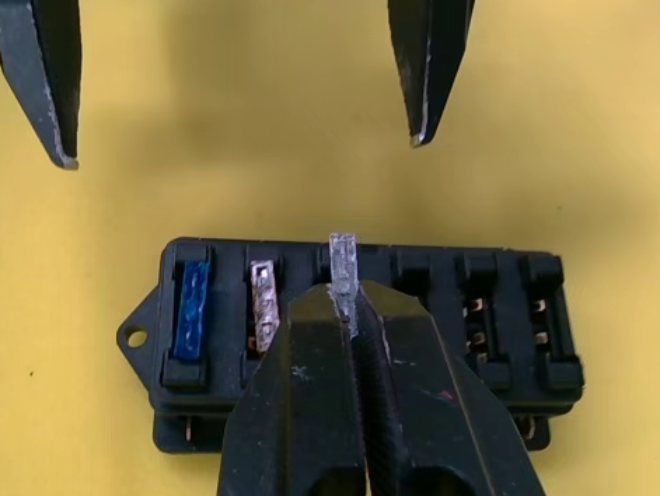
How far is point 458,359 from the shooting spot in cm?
7.3

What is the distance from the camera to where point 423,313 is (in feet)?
0.26

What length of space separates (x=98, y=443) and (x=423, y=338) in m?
0.09

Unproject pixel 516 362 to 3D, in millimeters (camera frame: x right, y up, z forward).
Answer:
(42, -26, 125)

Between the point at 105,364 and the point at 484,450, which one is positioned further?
the point at 105,364

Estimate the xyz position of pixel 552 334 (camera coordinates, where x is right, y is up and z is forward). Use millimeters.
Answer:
(51, -20, 129)

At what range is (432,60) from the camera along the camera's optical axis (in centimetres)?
11.7

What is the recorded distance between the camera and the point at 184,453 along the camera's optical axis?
4.75 inches

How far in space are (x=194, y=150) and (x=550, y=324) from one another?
10.4cm

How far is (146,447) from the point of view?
0.12 meters

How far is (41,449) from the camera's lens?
121mm

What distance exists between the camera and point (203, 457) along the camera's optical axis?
0.13m

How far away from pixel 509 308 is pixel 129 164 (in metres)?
0.11

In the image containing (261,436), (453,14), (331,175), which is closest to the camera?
(261,436)

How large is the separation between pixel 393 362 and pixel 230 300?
0.06m

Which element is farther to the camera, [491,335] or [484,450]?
[491,335]

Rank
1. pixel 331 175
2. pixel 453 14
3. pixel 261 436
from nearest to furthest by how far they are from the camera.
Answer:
pixel 261 436 → pixel 453 14 → pixel 331 175

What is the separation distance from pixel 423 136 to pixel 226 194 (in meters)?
0.06

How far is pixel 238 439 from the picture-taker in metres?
0.06

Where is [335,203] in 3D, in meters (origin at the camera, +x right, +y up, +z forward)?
(0.001, 0.013, 0.157)

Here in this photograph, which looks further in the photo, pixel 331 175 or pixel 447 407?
pixel 331 175

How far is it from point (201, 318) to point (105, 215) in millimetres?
48

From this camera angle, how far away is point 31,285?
0.13 metres
